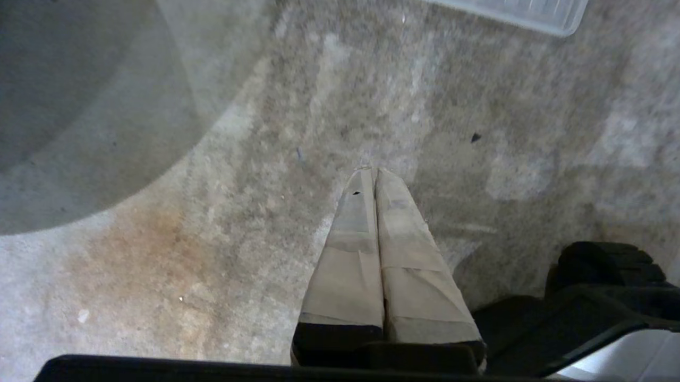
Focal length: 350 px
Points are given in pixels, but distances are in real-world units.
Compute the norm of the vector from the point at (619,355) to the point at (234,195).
473 mm
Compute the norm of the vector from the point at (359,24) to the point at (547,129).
299 mm
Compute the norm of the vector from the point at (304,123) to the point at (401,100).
141 mm
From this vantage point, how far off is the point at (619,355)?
275 mm
